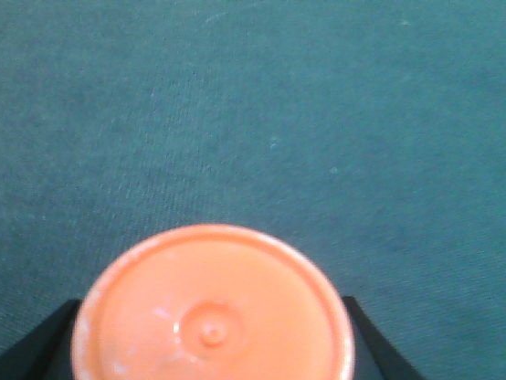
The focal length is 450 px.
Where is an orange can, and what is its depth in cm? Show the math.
Position in the image: (212, 333)
Edge pixels: (74, 331), (351, 331)
Apparent size = 351 − 74 = 277 px
Real size ≈ 4.9 cm
Depth = focal length × real size ÷ apparent size = 450 × 4.9 ÷ 277 = 8.0 cm
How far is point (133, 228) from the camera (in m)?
0.211
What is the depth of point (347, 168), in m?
0.241
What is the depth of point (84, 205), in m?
0.218
